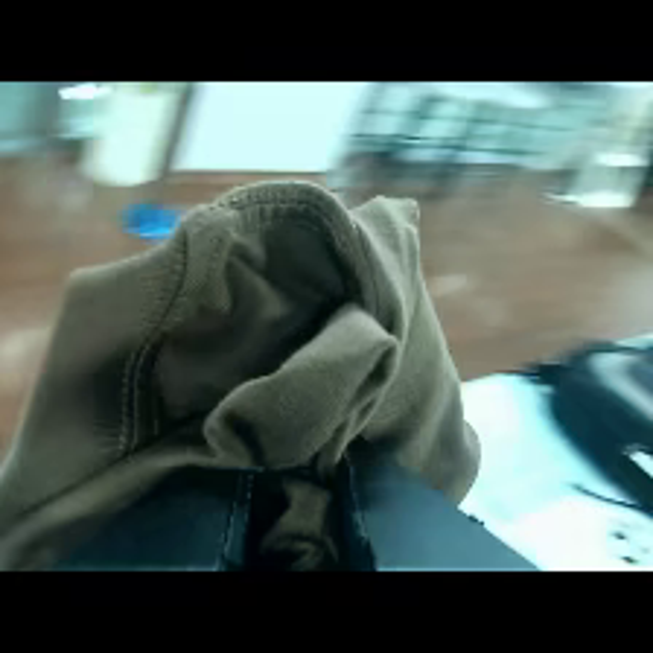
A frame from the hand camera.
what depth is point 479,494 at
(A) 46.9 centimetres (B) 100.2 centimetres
B
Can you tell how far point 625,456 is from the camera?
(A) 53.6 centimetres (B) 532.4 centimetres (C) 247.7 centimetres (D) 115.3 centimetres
D
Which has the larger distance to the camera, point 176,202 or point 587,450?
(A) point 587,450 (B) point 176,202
B
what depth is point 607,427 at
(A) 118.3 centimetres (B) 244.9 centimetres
A
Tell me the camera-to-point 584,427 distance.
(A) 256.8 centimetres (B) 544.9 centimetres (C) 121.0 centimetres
C
